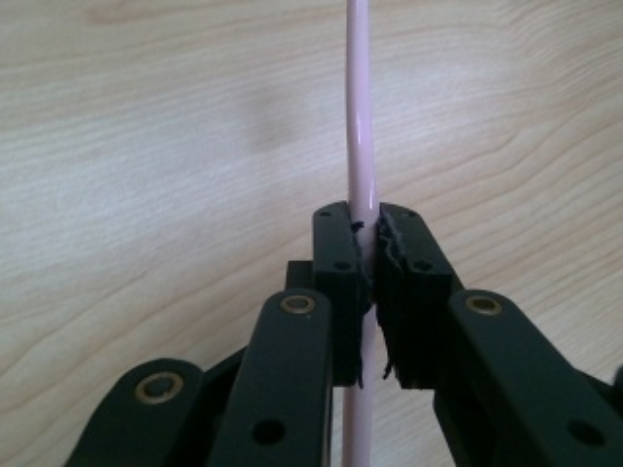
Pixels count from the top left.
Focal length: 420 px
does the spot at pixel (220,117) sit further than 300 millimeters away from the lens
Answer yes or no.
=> No
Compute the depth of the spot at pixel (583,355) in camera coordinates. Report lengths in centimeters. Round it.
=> Roughly 18 centimeters.
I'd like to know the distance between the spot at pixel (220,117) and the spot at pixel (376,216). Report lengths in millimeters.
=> The distance is about 85 millimeters.
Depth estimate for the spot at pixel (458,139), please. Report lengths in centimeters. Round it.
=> Roughly 18 centimeters from the viewpoint.
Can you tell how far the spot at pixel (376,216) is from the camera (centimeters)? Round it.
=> I'd say 10 centimeters.
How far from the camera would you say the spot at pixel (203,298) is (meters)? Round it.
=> The depth is 0.15 meters.
